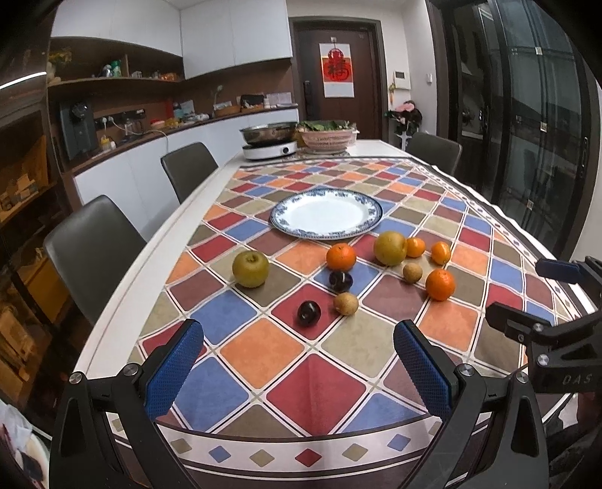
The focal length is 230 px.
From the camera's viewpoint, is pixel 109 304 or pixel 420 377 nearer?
pixel 420 377

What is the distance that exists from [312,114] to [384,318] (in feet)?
8.228

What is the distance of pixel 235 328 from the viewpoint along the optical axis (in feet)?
0.814

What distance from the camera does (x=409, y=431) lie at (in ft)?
0.444

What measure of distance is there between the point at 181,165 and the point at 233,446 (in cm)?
103.2

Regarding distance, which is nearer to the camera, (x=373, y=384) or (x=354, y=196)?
(x=373, y=384)

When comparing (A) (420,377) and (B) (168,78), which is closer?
(A) (420,377)

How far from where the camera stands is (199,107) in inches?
73.76

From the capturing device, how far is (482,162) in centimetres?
125.7

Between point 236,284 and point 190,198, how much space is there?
0.458 meters

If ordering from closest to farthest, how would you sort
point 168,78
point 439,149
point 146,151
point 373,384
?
1. point 373,384
2. point 439,149
3. point 146,151
4. point 168,78

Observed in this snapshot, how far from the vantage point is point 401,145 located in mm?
1998

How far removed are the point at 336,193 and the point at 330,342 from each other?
0.373 m

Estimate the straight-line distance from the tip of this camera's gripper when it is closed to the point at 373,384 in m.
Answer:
0.119

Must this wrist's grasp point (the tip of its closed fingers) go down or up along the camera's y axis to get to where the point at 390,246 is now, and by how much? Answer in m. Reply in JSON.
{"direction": "up", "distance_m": 0.047}

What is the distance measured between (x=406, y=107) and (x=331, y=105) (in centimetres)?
80.2

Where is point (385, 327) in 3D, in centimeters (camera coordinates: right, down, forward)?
(9.5, 7.8, 23.1)

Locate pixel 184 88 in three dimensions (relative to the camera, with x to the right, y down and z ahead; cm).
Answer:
(-118.5, -173.5, 171.0)

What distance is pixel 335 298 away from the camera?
250 mm

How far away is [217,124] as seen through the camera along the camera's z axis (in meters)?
1.799

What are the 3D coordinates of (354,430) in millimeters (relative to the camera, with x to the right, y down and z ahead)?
(46, 144, 148)

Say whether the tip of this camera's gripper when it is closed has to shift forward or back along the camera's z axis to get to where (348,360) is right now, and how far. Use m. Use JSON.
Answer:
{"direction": "forward", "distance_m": 0.074}

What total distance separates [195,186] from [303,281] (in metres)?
0.854

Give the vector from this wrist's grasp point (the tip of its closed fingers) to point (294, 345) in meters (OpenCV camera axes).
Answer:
(-0.004, 0.058, 0.095)

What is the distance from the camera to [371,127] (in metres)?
2.251

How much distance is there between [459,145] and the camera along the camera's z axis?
2.169 feet

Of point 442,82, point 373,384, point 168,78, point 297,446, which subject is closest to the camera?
point 297,446
